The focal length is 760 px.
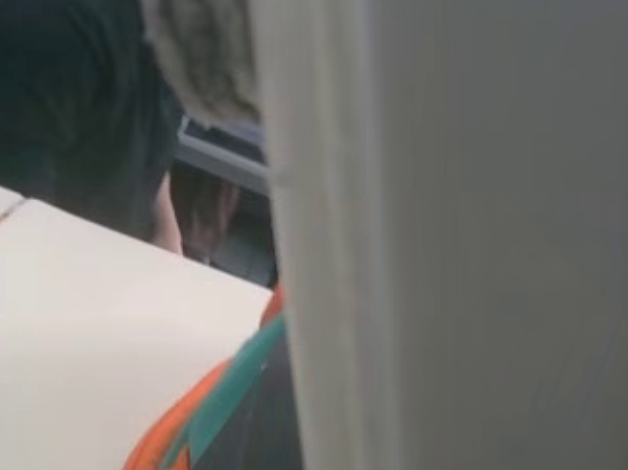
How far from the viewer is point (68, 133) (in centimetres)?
85.3

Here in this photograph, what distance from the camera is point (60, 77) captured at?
83.8cm

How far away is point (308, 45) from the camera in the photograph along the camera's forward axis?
50 mm

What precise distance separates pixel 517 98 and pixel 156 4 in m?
0.026

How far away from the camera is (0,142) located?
842mm

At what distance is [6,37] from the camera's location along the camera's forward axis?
83.2 cm

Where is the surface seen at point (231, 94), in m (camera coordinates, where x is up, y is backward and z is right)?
(0.010, -0.057, -0.006)

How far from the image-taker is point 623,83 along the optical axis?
0.162ft

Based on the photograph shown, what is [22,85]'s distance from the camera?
2.734 ft

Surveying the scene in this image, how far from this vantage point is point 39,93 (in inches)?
32.91

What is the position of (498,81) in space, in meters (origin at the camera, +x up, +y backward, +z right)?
(0.010, -0.050, 0.012)

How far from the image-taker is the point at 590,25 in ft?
0.159

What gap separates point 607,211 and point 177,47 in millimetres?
33

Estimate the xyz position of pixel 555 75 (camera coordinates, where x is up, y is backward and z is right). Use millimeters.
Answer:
(11, -50, 16)
